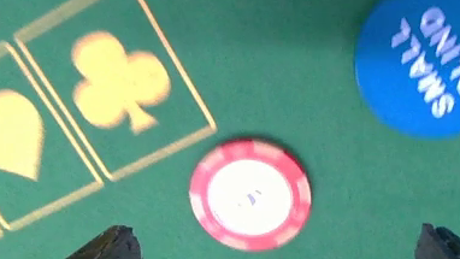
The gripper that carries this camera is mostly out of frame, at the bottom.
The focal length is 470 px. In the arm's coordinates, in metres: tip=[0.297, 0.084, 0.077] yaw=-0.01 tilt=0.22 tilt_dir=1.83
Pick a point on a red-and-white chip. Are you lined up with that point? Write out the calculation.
Red-and-white chip: at (251, 190)
Going straight down, the gripper lands at: (288, 153)
Gap right in the picture ≈ -0.012 m
Gap up in the picture ≈ -0.014 m
Picture right, in the arm's axes = (cos(yaw), sin(yaw)) = (cos(-0.01), sin(-0.01)) = (1.000, -0.010)
Picture up, in the arm's axes = (-sin(yaw), cos(yaw)) = (0.010, 1.000)
Move = gap right · picture right + gap up · picture up = -0.012 · (1.000, -0.010) + (-0.014) · (0.010, 1.000) = (-0.012, -0.014) m
Goal = tip + move = (0.297, 0.084) + (-0.012, -0.014) = (0.285, 0.070) m
Distance to move = √((-0.012)² + (-0.014)²) = 0.018 m
Lined up (within 0.02 m)? 0.018 < 0.02, so yes
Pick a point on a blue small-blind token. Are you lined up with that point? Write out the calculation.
Blue small-blind token: at (440, 48)
Going straight down, the gripper lands at: (288, 153)
Gap right in the picture ≈ 0.044 m
Gap up in the picture ≈ 0.034 m
Picture right, in the arm's axes = (cos(yaw), sin(yaw)) = (cos(-0.01), sin(-0.01)) = (1.000, -0.010)
Picture up, in the arm's axes = (-sin(yaw), cos(yaw)) = (0.010, 1.000)
Move = gap right · picture right + gap up · picture up = 0.044 · (1.000, -0.010) + 0.034 · (0.010, 1.000) = (0.044, 0.034) m
Goal = tip + move = (0.297, 0.084) + (0.044, 0.034) = (0.341, 0.118) m
Distance to move = √(0.044² + 0.034²) = 0.056 m
Lined up (within 0.02 m)? 0.056 ≥ 0.02, so no
